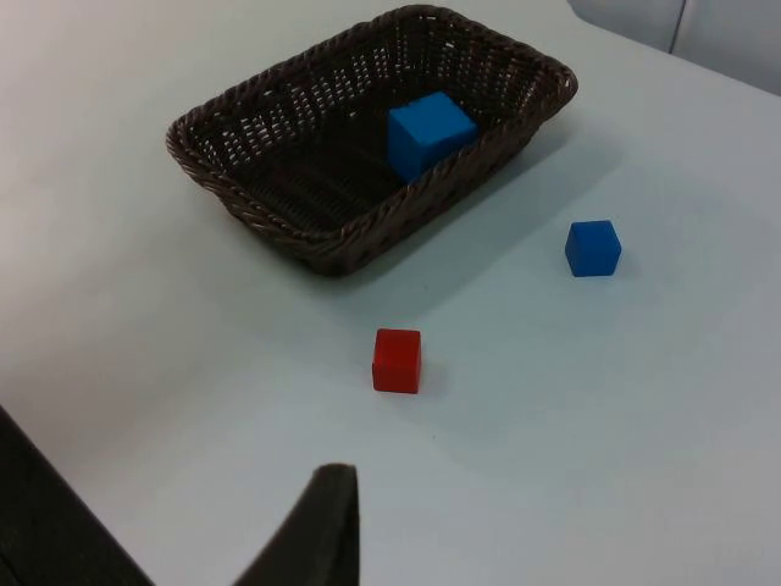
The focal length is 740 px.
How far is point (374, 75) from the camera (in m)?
0.67
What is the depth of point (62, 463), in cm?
44.9
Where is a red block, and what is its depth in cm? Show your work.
Location: (397, 360)
Opposite edges: (395, 393), (399, 329)
Size in pixels = sqrt((399 - 395)**2 + (393 - 329)**2) = 64 px
True size ~ 4.1 cm
Distance from the camera = focal length * true size / size in pixels = 740 * 4.1 / 64 = 47.4 cm
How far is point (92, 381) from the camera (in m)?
0.49
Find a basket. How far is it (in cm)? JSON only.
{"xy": [245, 197], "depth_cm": 50.9}
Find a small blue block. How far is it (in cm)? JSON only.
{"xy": [594, 248], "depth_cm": 52.8}
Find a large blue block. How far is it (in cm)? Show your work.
Location: (430, 134)
Opposite edges: (387, 156), (458, 107)
Size in pixels = sqrt((458 - 387)**2 + (156 - 107)**2) = 86 px
True size ~ 6.9 cm
Distance from the camera = focal length * true size / size in pixels = 740 * 6.9 / 86 = 59.4 cm
